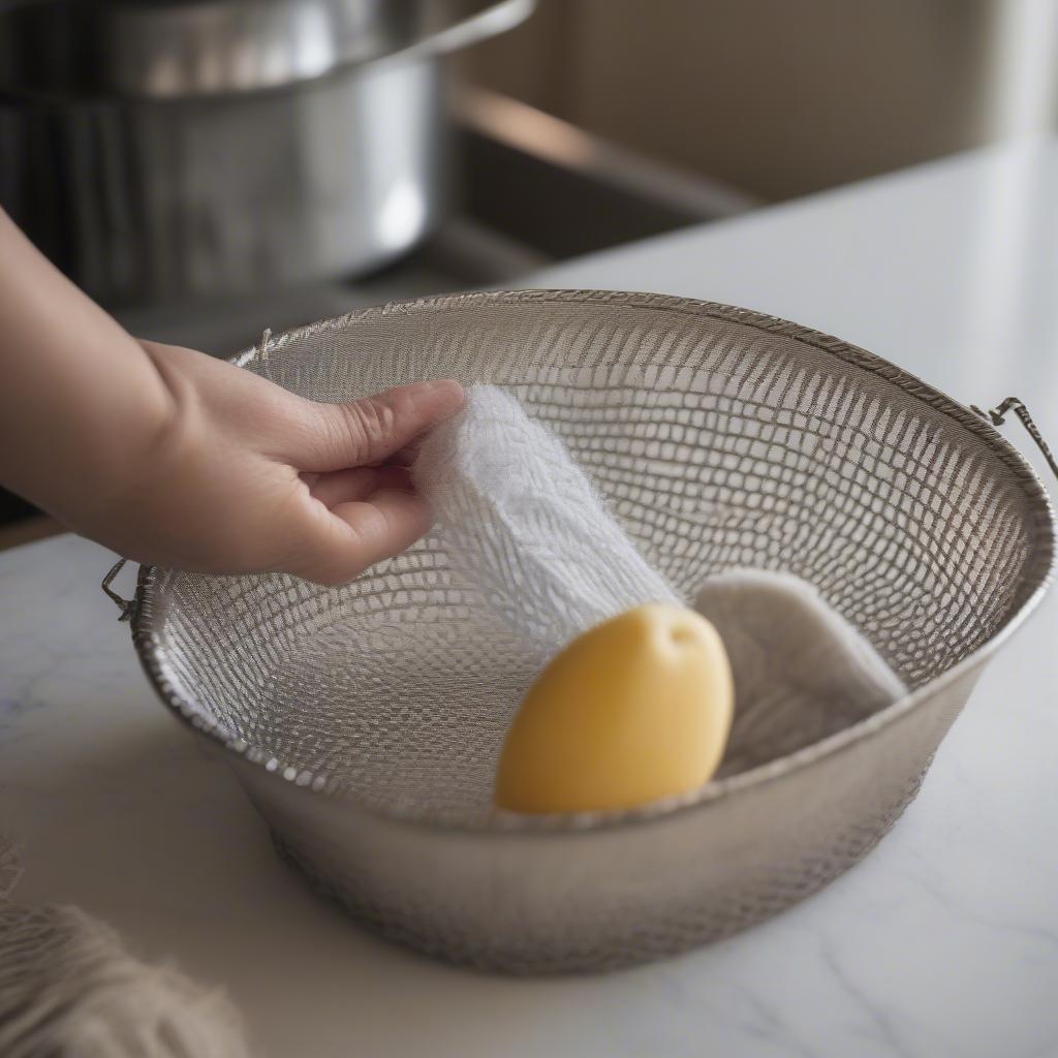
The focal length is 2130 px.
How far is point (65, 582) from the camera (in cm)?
89.1
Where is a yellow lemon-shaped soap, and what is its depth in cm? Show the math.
Pixel: (621, 717)
Edge pixels: (498, 804), (722, 644)
Size in pixels = √((722 - 498)² + (804 - 644)²) = 275 px
Physical size ≈ 8.5 cm
Distance = focal length · physical size / size in pixels = 2130 · 8.5 / 275 = 65.8 cm
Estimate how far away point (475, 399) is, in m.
0.823
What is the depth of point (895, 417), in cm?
83.6
